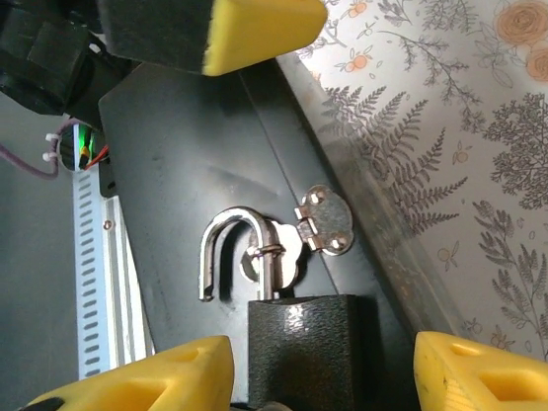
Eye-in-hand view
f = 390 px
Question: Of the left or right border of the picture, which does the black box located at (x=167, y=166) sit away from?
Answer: right

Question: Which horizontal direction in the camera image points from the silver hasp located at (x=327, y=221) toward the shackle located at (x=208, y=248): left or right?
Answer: left

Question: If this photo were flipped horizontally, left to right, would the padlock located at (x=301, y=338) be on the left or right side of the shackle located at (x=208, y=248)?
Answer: left

